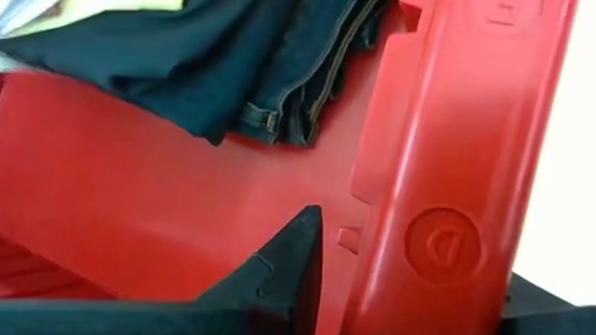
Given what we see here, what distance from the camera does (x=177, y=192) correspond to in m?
0.23

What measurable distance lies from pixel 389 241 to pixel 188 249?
19.4 centimetres

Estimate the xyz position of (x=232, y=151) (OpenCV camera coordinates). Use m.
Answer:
(-0.035, -0.009, 0.225)

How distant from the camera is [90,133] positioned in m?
0.25

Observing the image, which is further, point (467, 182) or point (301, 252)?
point (301, 252)

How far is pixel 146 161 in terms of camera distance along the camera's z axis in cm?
24.2

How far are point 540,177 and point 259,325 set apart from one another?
0.23 m

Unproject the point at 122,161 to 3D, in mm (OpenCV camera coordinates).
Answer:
(-104, -4, 247)

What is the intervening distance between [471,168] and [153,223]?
217 millimetres

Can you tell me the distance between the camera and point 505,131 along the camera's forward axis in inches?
2.01

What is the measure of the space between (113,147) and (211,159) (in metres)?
0.07

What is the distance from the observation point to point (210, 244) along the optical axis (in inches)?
8.94

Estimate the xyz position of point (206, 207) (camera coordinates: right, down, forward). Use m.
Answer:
(-0.050, 0.022, 0.229)

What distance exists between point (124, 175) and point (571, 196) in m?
0.26

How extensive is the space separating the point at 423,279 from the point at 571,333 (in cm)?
1.8

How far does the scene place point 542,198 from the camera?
0.730 feet

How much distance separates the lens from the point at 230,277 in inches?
2.62

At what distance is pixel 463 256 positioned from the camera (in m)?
0.05

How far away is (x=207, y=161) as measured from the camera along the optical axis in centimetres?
22.9

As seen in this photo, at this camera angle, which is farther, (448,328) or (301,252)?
(301,252)

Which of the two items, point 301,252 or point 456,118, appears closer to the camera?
point 456,118
